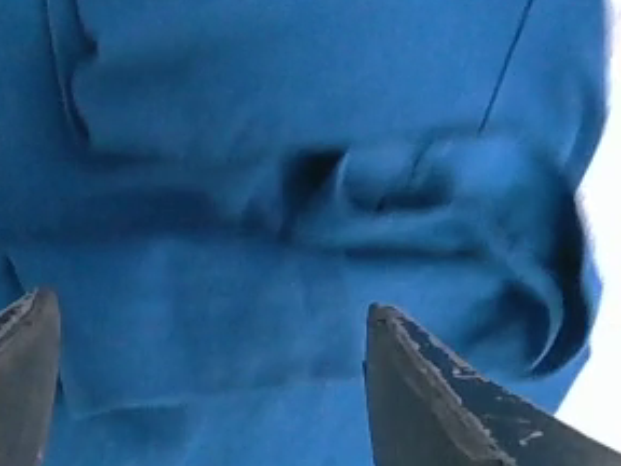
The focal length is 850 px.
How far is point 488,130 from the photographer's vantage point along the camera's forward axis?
26.6cm

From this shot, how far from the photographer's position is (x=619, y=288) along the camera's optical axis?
390 mm

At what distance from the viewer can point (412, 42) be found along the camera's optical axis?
24.4 cm

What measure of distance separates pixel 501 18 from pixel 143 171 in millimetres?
128

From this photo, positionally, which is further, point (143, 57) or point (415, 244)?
point (415, 244)

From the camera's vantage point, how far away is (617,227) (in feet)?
1.233

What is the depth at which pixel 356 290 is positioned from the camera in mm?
243

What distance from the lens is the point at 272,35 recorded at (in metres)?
0.211

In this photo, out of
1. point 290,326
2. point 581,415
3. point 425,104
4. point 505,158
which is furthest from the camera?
point 581,415

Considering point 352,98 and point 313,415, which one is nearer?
point 352,98

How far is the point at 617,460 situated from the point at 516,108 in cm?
20.2

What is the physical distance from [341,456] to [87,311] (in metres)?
0.113

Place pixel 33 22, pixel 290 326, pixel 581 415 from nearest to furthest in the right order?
pixel 33 22
pixel 290 326
pixel 581 415

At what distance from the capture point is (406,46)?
24.2cm

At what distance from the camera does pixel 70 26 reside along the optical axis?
184 millimetres

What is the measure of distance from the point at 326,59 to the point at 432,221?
0.198ft

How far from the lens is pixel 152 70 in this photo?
19.2 centimetres

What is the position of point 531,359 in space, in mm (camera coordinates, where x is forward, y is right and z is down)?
(307, 78, 45)

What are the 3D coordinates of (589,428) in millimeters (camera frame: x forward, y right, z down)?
(405, 130, 91)

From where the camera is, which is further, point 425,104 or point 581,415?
point 581,415

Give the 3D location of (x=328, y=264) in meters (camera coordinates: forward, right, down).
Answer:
(0.233, 0.005, 0.008)

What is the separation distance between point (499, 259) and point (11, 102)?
0.547ft

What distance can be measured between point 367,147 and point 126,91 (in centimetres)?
7.3
